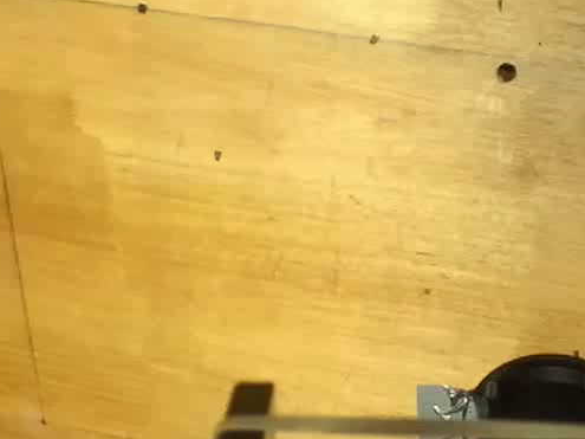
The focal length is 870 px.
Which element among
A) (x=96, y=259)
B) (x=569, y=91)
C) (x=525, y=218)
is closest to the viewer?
(x=569, y=91)

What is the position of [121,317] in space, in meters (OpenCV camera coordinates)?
(-0.114, 0.066, 0.581)

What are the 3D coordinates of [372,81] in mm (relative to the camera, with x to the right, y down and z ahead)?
(42, -71, 456)

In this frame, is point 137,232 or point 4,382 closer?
point 137,232

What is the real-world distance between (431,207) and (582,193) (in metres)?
0.08

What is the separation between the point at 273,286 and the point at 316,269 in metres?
0.03

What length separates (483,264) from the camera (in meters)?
0.48

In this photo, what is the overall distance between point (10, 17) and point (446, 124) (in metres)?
0.25

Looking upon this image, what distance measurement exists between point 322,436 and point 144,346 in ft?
0.44

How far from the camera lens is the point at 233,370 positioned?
573mm

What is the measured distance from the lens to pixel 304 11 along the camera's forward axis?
1.482ft

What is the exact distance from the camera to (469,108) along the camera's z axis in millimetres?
446

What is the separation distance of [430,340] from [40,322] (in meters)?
0.27

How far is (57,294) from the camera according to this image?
1.931ft

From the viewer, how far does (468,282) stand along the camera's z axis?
490mm

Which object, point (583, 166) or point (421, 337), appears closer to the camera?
point (583, 166)

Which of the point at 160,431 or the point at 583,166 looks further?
the point at 160,431

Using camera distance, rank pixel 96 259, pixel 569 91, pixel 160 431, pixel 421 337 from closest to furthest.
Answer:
1. pixel 569 91
2. pixel 421 337
3. pixel 96 259
4. pixel 160 431

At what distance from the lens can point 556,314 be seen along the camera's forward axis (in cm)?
48.2

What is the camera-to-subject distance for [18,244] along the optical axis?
579 millimetres

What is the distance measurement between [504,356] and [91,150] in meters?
0.27

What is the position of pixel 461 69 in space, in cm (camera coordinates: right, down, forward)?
(8.5, -7.5, 43.9)

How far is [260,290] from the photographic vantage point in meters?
0.54
